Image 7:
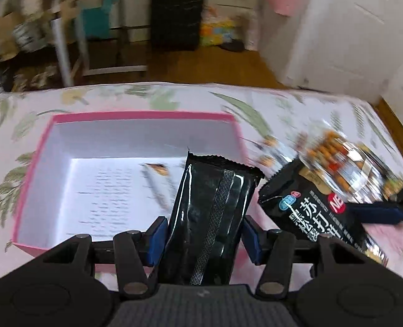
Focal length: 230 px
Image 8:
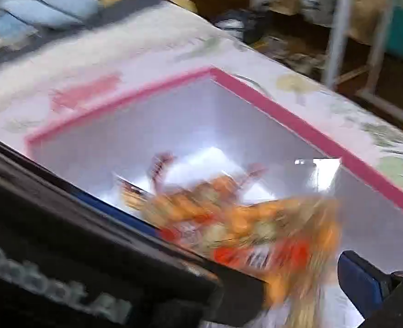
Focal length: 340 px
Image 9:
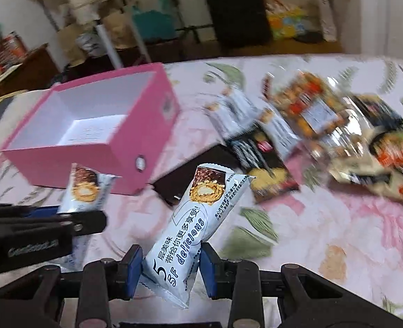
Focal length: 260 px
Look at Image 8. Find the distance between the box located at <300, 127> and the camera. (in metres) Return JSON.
{"value_m": 0.283}
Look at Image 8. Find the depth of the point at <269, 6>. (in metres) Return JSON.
{"value_m": 1.724}
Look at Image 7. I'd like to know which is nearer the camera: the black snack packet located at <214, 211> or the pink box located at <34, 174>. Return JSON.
{"value": "black snack packet"}
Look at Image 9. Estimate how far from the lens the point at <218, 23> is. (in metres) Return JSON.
{"value_m": 1.519}
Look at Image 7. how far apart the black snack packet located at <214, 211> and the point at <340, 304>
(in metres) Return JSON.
{"value_m": 0.101}
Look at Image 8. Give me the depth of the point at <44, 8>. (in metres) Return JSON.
{"value_m": 0.760}
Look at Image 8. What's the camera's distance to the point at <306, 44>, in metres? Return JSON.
{"value_m": 1.575}
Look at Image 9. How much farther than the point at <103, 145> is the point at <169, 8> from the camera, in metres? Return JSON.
{"value_m": 1.211}
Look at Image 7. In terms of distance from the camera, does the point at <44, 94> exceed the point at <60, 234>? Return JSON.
{"value": true}
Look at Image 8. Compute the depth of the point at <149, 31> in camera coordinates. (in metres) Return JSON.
{"value_m": 0.755}
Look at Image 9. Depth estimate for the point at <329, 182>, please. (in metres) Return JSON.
{"value_m": 0.307}
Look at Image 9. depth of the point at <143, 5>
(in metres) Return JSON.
{"value_m": 1.686}
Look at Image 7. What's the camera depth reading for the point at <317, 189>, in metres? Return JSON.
{"value_m": 0.152}
